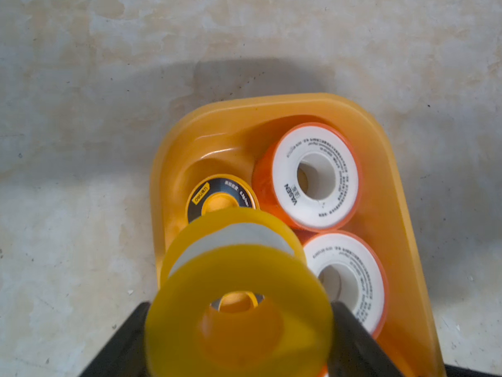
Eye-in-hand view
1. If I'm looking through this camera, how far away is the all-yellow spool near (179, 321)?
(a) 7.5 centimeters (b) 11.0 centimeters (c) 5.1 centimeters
a
